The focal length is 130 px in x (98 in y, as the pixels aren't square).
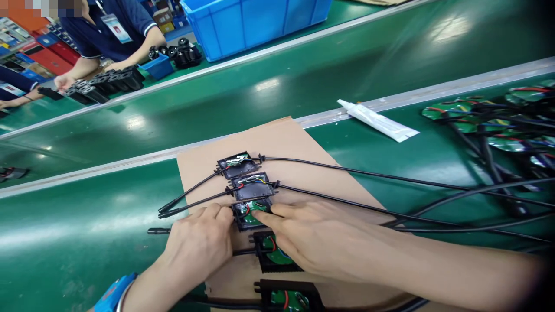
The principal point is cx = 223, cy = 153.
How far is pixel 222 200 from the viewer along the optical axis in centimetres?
25.2

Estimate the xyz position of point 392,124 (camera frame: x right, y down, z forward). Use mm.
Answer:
(303, -68, 242)

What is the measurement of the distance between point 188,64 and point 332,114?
24.01 inches

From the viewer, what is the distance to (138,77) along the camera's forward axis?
0.60m

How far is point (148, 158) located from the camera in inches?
14.09

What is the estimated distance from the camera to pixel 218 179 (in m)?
0.27

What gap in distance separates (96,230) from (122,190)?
0.11m

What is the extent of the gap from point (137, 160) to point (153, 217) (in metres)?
0.20

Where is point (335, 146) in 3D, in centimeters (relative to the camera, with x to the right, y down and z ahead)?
(20.8, -1.8, 25.1)

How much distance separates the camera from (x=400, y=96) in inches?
10.72

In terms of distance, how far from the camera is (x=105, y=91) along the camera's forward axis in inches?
24.15

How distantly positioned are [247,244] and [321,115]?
1.184 feet

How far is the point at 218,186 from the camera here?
26.9cm

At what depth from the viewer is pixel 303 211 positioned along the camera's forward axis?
0.490 feet

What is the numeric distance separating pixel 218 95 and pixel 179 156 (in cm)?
33.4

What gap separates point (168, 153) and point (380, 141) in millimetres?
434

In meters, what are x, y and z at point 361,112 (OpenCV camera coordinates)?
(0.259, -0.103, 0.254)

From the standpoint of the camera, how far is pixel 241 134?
0.31m
